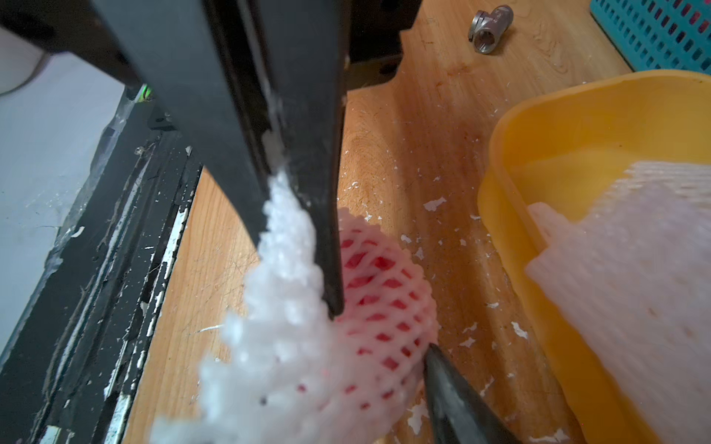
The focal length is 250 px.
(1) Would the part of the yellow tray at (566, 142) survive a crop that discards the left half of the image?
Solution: Yes.
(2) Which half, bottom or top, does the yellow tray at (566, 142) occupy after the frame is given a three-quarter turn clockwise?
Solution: Top.
